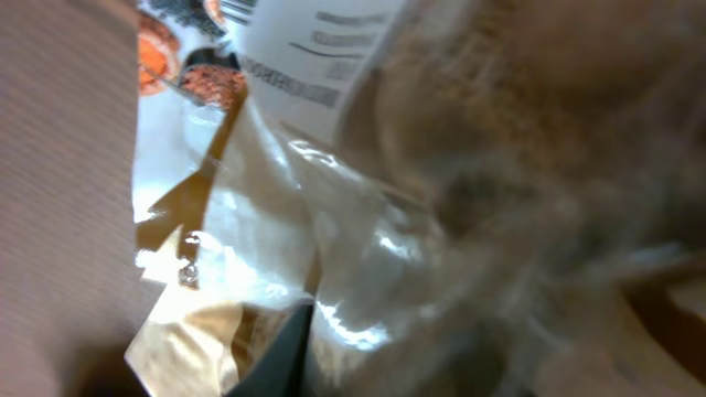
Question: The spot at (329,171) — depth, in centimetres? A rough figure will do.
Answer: Around 10 cm.

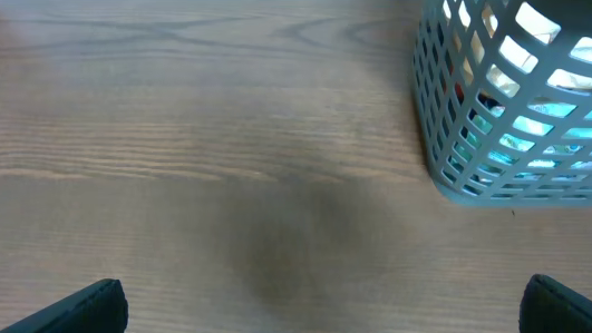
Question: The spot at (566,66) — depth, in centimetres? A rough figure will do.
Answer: Around 19 cm.

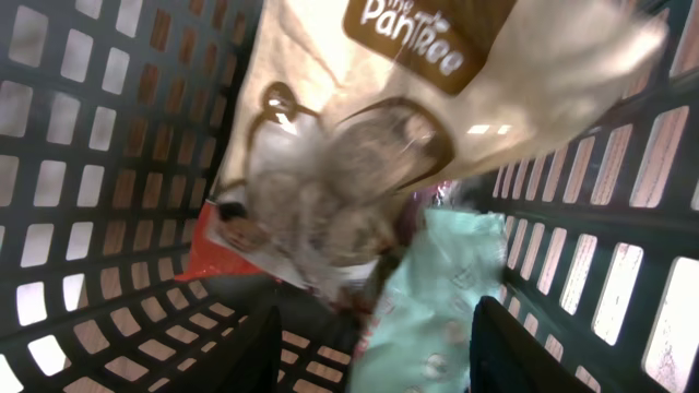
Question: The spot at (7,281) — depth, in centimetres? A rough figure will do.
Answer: Around 17 cm.

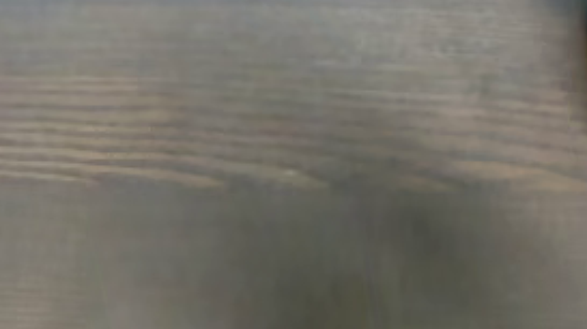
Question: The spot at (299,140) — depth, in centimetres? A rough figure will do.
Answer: Around 43 cm.

